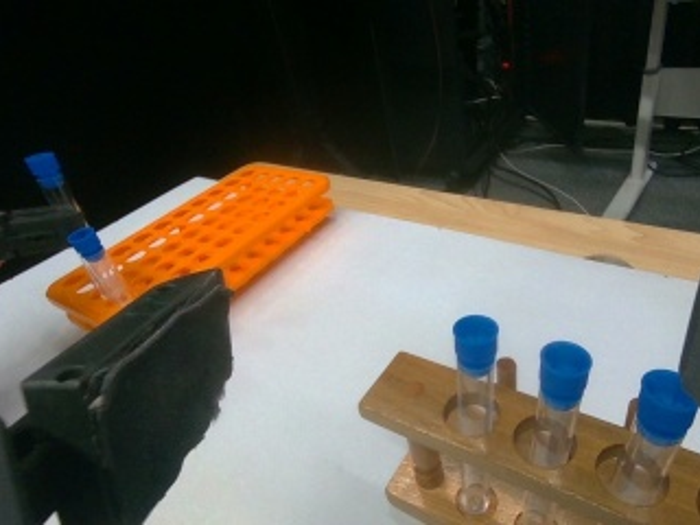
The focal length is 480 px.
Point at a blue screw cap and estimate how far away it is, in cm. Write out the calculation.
Pixel: (666, 401)
Edge pixels: (662, 445), (671, 373)
Apparent span = √((671 − 662)² + (445 − 373)²) = 73 px
Real span ≈ 2.1 cm
Distance from the camera = focal length × real span ÷ apparent span = 480 × 2.1 ÷ 73 = 13.8 cm
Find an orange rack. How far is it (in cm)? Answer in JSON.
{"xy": [235, 228], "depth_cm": 42.7}
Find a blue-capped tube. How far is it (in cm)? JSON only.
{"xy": [475, 329], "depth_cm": 17.2}
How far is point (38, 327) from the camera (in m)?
0.433
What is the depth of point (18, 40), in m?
0.932
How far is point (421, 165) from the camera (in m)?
1.673
